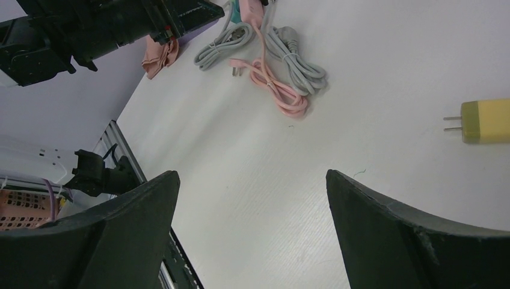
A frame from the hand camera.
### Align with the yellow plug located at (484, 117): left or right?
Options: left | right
right

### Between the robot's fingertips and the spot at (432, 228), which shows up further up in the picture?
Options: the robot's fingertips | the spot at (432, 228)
the robot's fingertips

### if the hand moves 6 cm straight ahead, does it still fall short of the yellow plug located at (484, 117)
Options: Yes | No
Yes

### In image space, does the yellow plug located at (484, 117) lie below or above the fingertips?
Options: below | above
above

